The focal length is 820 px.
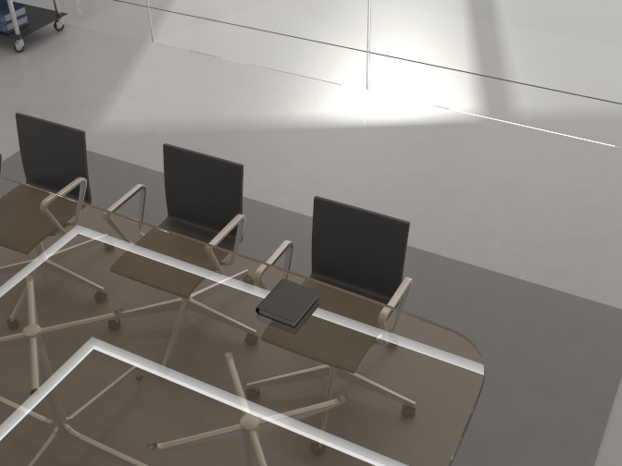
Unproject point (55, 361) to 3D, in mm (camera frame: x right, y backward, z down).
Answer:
(-862, -2787, 433)

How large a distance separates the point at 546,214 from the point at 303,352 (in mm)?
2308

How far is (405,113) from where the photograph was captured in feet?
18.2

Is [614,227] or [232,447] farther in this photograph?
[614,227]

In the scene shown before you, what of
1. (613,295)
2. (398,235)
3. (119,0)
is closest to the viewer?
(398,235)

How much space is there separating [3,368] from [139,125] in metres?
2.97

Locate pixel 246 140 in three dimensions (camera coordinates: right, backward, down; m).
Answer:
(-0.42, -5.31, -0.60)

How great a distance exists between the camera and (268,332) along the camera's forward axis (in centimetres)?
287

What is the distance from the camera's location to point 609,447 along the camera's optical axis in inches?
131

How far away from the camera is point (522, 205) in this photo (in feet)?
15.3

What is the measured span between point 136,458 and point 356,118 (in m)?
3.46

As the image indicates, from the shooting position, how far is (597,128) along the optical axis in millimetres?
5138

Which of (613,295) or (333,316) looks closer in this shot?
(333,316)

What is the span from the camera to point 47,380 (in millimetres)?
2719

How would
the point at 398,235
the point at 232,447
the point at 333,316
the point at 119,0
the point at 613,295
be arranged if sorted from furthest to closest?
1. the point at 119,0
2. the point at 613,295
3. the point at 398,235
4. the point at 333,316
5. the point at 232,447

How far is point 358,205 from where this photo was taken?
470cm

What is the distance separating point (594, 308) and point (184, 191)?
2046 mm

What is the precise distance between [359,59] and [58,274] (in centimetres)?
317

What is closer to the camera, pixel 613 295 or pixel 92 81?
pixel 613 295

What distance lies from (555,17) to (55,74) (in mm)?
3586

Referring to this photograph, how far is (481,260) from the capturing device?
4292mm

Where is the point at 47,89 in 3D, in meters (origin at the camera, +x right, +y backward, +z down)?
(-1.90, -5.93, -1.04)

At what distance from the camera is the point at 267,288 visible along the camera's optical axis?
3.06m
